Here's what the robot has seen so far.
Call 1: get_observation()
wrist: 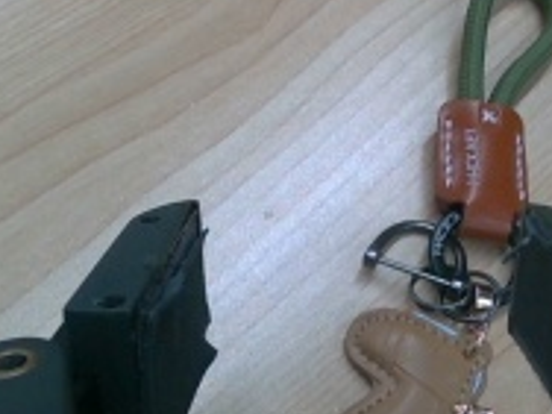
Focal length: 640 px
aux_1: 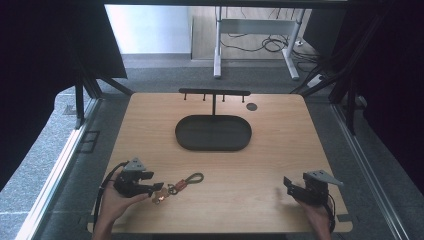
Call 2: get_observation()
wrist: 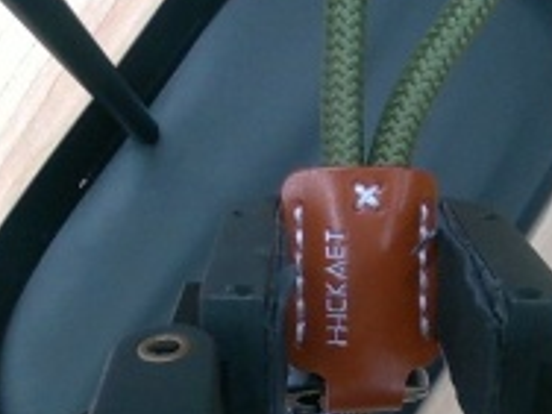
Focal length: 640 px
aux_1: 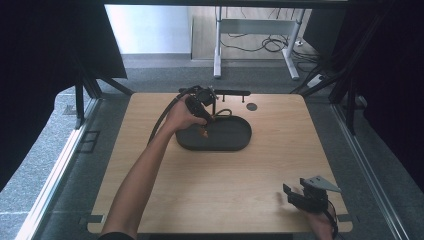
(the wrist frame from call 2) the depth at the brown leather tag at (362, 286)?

~9.1 centimeters

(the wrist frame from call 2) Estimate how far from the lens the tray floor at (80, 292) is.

~25.2 centimeters

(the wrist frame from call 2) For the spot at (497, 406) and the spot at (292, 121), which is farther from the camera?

the spot at (292, 121)

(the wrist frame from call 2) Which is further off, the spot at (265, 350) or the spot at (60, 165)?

the spot at (60, 165)

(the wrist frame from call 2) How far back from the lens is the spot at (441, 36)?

~10.0 centimeters

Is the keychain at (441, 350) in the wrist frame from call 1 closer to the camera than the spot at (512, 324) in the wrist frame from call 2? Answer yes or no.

no

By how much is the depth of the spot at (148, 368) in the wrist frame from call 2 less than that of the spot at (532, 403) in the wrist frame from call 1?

7.8 centimeters

